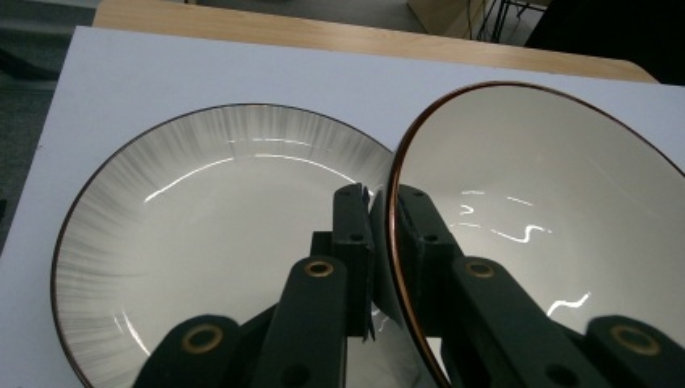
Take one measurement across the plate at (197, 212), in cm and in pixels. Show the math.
Actual size ≈ 16.9 cm
Edge pixels: (54, 305), (362, 133)
Size in the image = √((362 - 54)² + (305 - 133)²) = 353 px
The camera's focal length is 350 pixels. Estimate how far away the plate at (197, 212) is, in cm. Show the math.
Distance = focal length · actual size / size in the image = 350 · 16.9 / 353 = 16.8 cm
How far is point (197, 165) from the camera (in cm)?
19.6
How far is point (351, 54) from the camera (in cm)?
33.3
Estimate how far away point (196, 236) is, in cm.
17.9
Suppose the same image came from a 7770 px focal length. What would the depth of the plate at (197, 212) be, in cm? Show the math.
Distance = focal length · actual size / size in the image = 7770 · 16.9 / 353 = 372.0 cm
